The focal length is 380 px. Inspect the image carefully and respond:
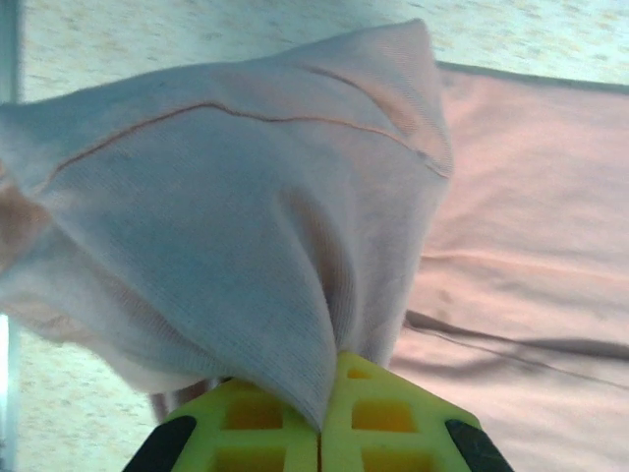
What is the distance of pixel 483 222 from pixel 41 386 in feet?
1.109

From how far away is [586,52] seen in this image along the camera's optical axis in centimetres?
21.7

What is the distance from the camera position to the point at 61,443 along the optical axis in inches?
11.43

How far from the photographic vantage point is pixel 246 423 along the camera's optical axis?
2.74 inches

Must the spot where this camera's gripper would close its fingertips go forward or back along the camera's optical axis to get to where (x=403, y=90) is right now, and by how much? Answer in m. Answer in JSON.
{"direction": "forward", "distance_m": 0.103}

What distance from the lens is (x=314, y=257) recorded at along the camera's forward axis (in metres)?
0.088

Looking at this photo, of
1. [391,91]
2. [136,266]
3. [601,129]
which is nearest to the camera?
[136,266]

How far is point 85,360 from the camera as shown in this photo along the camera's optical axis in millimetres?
280

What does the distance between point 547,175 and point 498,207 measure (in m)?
0.034

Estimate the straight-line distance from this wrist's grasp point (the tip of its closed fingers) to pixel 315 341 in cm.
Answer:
2.7

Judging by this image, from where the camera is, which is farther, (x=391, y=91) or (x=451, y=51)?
(x=451, y=51)

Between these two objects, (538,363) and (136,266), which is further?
(538,363)

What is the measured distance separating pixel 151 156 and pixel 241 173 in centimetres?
1.9

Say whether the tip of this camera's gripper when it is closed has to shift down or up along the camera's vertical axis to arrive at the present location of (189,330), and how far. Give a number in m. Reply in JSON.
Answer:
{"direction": "up", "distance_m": 0.017}

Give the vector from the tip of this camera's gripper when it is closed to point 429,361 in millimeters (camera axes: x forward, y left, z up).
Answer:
(153, -73, -47)

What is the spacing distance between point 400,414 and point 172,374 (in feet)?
0.144

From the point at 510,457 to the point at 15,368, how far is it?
1.182 ft

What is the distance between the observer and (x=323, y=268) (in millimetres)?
89

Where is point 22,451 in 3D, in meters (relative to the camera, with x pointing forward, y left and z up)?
(0.296, 0.228, -0.169)

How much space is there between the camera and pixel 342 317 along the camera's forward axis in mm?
90

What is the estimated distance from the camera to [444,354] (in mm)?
245

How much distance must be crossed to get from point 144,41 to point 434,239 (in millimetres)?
228

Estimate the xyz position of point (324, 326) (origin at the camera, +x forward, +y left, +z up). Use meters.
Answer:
(0.073, -0.002, -0.018)

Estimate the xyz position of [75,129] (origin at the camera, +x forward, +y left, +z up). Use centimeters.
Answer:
(7.8, 4.9, 2.2)

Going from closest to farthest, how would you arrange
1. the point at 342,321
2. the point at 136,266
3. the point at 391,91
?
1. the point at 136,266
2. the point at 342,321
3. the point at 391,91

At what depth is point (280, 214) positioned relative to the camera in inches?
3.23

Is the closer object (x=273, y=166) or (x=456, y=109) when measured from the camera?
(x=273, y=166)
